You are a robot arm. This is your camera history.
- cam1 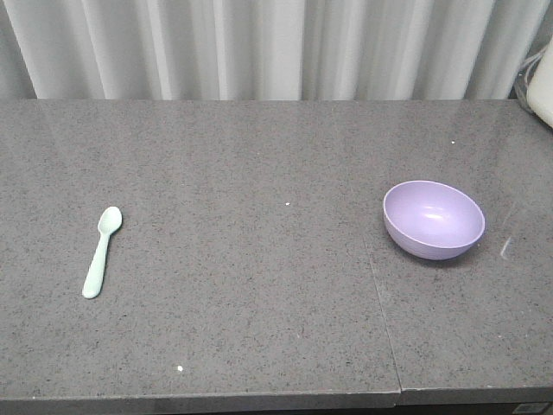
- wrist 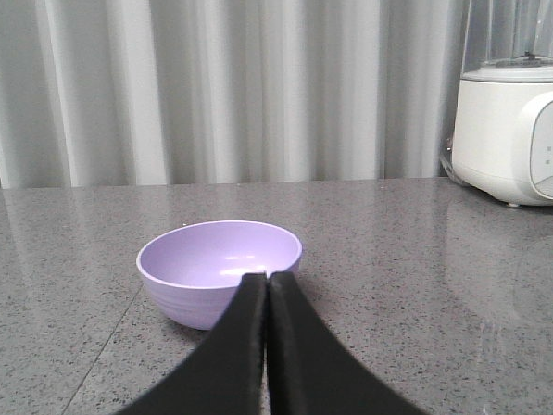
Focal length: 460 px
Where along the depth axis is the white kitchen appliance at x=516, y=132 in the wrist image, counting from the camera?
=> 56.7 cm from the camera.
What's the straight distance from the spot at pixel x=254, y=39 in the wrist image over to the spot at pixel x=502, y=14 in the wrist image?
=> Estimated: 36.5 cm.
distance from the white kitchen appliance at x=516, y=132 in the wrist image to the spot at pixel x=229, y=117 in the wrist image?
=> The distance is about 42.3 cm.
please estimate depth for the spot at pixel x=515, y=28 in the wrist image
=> Close to 63.9 cm.
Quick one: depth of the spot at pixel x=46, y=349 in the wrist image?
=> Roughly 35.1 cm.
